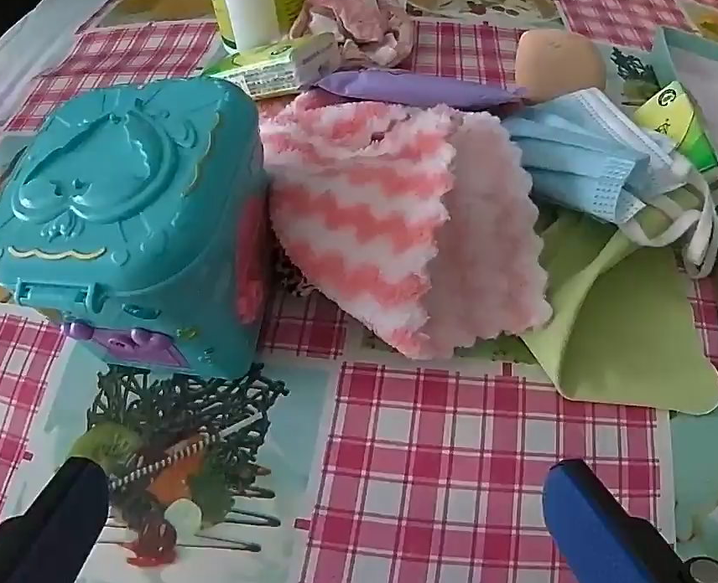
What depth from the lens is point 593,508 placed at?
0.08 metres

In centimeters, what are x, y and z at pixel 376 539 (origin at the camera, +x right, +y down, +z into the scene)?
(0.6, 7.9, 15.1)

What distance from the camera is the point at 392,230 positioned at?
0.494 feet

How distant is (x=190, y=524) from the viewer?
15.4cm

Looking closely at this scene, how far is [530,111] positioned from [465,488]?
0.17 meters

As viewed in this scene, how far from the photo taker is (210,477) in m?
0.17

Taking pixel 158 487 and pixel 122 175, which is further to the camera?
pixel 158 487

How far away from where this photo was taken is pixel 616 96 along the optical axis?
0.27m

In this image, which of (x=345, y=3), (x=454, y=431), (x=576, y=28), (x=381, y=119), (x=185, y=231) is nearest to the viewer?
(x=185, y=231)

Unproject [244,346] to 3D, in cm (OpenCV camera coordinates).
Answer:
(-3.9, 1.9, 17.2)

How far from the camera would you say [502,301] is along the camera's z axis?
17.3 cm

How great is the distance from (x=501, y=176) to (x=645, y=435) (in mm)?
107

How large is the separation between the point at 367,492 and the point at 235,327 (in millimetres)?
69

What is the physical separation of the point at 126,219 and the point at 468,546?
0.14 meters

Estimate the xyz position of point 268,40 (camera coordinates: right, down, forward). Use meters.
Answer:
(-0.050, -0.147, 0.272)

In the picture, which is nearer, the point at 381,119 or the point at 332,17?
the point at 381,119

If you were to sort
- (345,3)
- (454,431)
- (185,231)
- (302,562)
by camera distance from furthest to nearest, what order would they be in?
(345,3) → (454,431) → (302,562) → (185,231)

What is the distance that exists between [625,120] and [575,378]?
0.388 feet

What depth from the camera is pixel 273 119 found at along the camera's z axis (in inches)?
8.57

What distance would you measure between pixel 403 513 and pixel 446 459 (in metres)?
0.02

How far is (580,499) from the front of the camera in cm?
8.9

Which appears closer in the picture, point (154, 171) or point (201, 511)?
point (154, 171)

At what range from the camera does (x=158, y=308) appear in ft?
0.42
